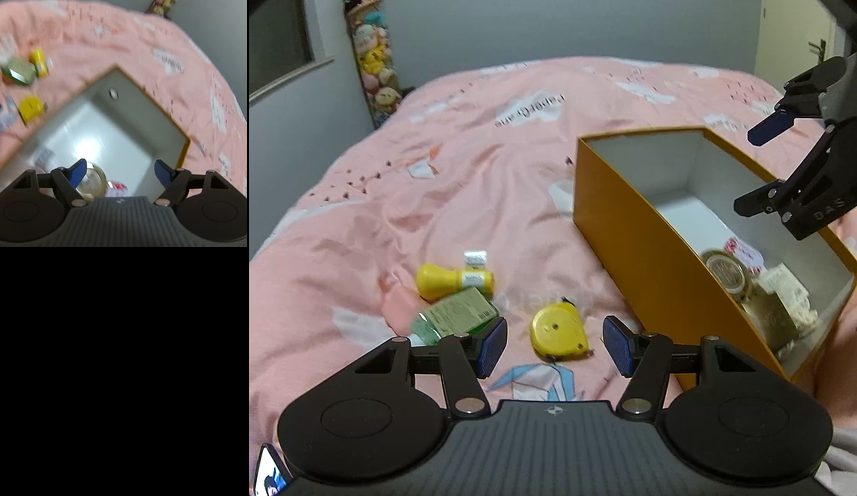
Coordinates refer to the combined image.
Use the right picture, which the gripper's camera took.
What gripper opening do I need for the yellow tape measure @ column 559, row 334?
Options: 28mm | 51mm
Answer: 51mm
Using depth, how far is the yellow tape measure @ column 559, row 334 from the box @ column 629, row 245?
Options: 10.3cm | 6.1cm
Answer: 10.3cm
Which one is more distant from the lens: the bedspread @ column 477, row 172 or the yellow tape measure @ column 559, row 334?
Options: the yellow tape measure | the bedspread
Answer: the bedspread
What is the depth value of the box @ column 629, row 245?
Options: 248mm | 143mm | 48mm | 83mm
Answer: 248mm
